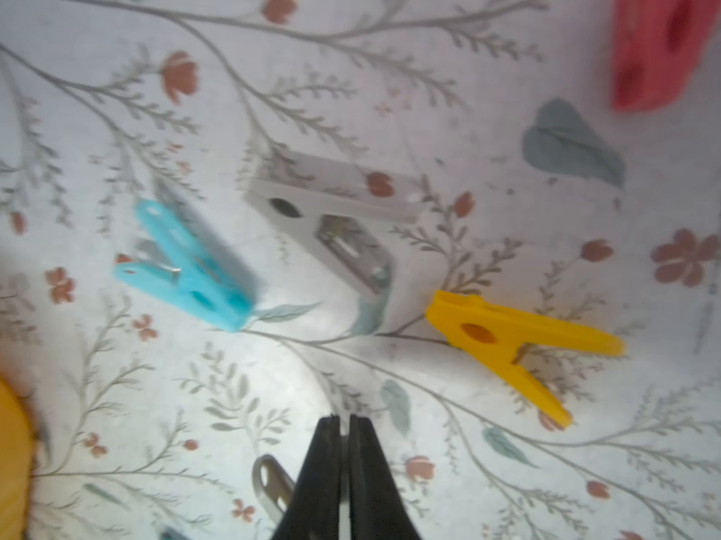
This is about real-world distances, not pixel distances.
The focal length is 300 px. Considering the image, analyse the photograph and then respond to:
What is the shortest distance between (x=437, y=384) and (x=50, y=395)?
0.19 m

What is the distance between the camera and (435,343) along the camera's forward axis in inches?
4.40

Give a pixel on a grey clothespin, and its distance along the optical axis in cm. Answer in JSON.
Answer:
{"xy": [270, 479], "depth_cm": 13.3}

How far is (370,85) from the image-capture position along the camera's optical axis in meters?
0.10

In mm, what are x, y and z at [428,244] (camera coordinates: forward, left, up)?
(105, -23, 8)

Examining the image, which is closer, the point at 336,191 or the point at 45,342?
the point at 336,191

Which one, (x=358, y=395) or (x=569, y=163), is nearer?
(x=569, y=163)

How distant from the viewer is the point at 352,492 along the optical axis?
0.224ft

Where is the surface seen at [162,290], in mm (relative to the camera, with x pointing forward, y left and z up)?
(111, 75, -7)

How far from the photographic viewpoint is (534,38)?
0.291 feet

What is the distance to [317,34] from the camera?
0.313ft

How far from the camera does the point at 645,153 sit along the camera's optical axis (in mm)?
91

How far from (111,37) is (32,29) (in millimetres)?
36

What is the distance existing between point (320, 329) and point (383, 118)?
2.89 inches

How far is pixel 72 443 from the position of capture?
0.15 m

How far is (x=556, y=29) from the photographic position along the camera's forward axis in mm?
88

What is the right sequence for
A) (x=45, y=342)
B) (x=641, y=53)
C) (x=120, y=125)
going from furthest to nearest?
(x=45, y=342)
(x=120, y=125)
(x=641, y=53)

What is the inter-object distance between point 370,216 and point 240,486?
13.3 centimetres
